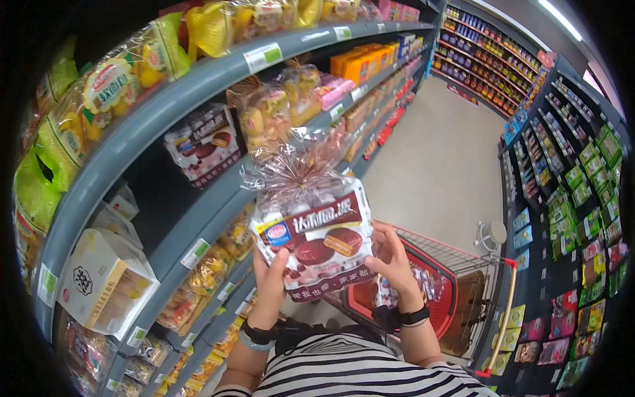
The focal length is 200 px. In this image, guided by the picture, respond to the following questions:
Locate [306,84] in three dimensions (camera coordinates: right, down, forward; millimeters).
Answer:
(-33, -308, 492)

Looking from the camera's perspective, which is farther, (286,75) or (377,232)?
(286,75)

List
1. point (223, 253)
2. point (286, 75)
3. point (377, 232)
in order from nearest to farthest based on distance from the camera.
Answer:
point (377, 232) → point (286, 75) → point (223, 253)

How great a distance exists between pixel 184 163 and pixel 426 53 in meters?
2.43

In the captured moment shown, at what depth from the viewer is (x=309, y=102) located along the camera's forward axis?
55.2 cm

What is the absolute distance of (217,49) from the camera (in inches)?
8.97

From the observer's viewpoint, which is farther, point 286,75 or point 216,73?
point 286,75

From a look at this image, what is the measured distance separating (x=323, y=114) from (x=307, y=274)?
1.653ft

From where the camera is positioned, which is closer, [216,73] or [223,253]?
[216,73]

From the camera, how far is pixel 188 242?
0.39 meters

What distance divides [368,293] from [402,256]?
0.43 metres

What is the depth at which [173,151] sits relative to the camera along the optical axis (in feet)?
1.13

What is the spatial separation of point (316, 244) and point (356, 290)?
1.777ft

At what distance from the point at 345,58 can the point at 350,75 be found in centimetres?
8.0

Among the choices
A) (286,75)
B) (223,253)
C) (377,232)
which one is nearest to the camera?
(377,232)

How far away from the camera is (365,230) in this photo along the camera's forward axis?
11.16 inches

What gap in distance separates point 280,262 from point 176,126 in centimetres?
34.4

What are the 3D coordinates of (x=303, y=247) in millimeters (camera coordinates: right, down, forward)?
(-19, 67, 276)

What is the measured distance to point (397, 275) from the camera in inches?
11.77

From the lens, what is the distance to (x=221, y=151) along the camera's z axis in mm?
441

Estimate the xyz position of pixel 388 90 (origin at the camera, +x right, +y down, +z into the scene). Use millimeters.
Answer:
(454, -699, 1130)

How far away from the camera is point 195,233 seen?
40.0 centimetres

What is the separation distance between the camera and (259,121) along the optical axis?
423 millimetres
